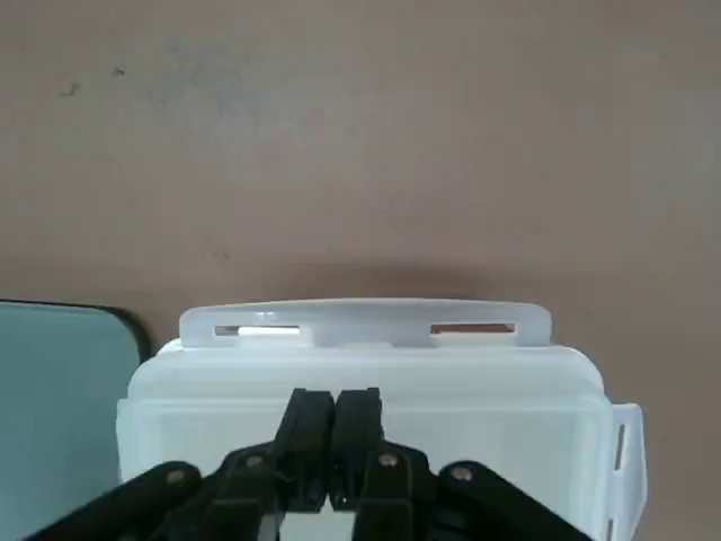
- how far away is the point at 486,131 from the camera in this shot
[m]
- 0.287 m
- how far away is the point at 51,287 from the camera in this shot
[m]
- 0.308 m
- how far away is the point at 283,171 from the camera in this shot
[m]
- 0.292 m
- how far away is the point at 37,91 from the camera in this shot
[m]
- 0.286 m
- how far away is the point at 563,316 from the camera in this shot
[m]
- 0.307 m
